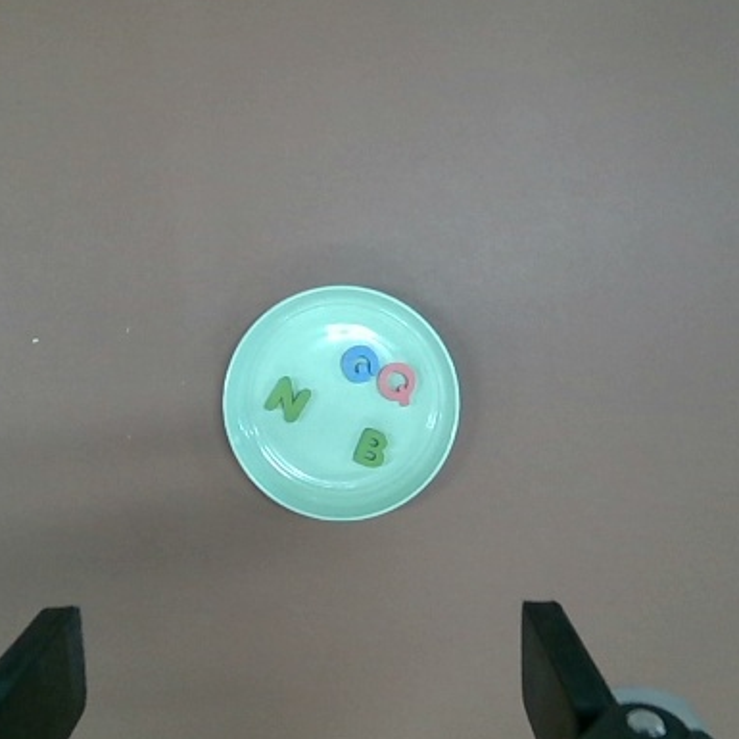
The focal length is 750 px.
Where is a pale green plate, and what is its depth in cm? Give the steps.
Position in the image: (425, 450)
Edges: (223, 404), (459, 404)
Apparent span = 459 - 223 = 236 px
True span: about 19.8 cm
Depth = focal length * true span / apparent span = 750 * 19.8 / 236 = 62.9 cm
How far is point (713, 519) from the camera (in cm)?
64.5
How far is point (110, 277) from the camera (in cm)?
64.4
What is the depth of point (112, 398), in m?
0.65
